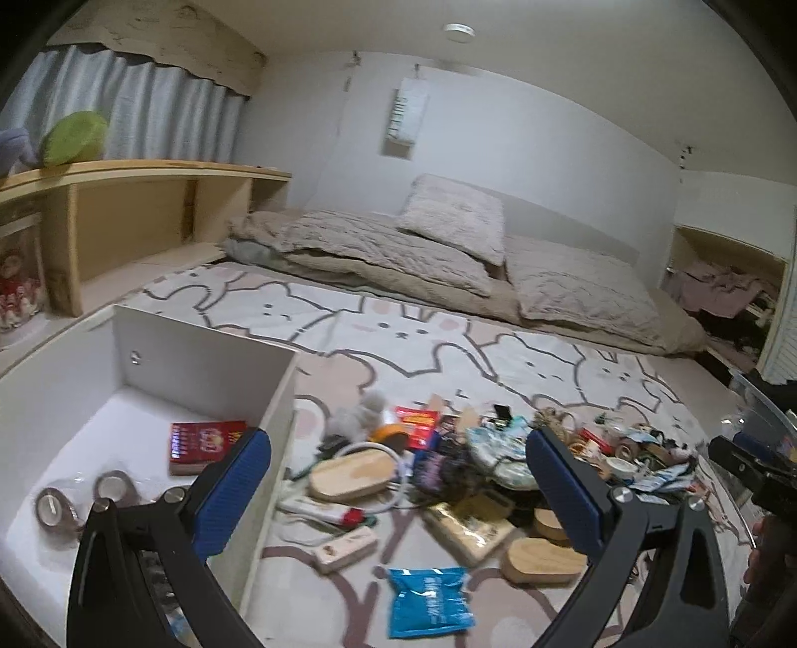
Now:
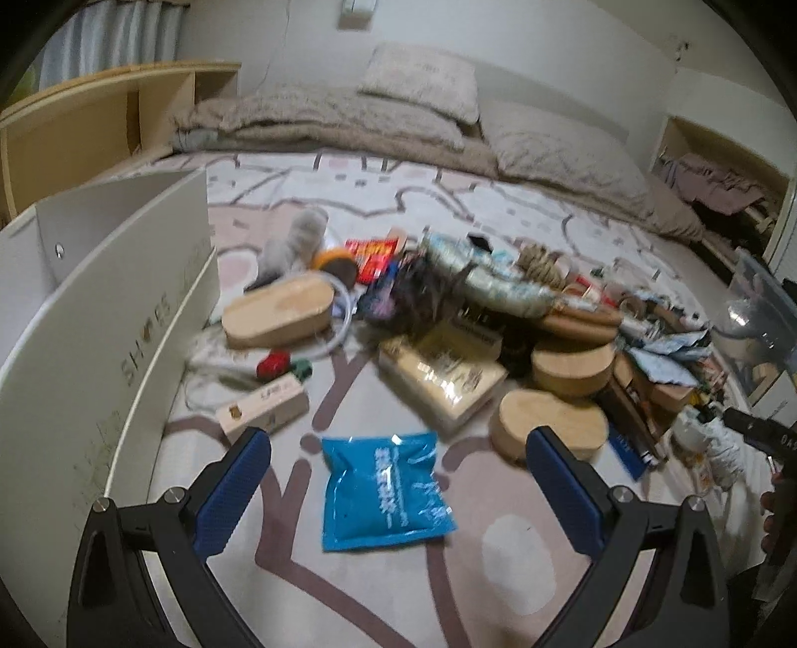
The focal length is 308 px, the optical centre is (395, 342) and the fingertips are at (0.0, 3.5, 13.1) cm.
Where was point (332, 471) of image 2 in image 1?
[395, 591]
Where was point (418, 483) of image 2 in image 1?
[451, 598]
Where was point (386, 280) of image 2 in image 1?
[430, 451]
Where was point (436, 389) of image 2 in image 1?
[467, 540]
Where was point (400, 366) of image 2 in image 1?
[442, 523]
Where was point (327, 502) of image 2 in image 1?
[391, 609]
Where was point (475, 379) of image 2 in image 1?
[494, 533]
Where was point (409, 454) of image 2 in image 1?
[446, 580]
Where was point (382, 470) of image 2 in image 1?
[430, 590]
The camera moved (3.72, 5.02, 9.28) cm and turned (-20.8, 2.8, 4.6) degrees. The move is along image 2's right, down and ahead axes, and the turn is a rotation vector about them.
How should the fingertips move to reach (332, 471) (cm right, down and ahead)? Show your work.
In image 1: (395, 591)
Lens distortion: too large to triangulate
Depth by eye ≈ 15.2 cm
Right of the camera ≈ -3.4 cm
Down from the camera ≈ 6.9 cm
From the fingertips = (right, down, depth) - fingertips = (-3.4, 6.9, 15.2) - (0.0, 3.5, 13.1) = (-3.4, 3.4, 2.1) cm
Would closing now pinch that exact spot? no
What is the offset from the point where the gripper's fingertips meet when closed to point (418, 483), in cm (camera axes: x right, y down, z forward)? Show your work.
In image 1: (451, 598)
Lens distortion: too large to triangulate
Depth by eye ≈ 14.9 cm
Right of the camera ≈ 1.2 cm
Down from the camera ≈ 7.4 cm
From the fingertips = (right, down, depth) - fingertips = (1.2, 7.4, 14.9) - (0.0, 3.5, 13.1) = (1.2, 3.9, 1.8) cm
Would closing now pinch that exact spot? no
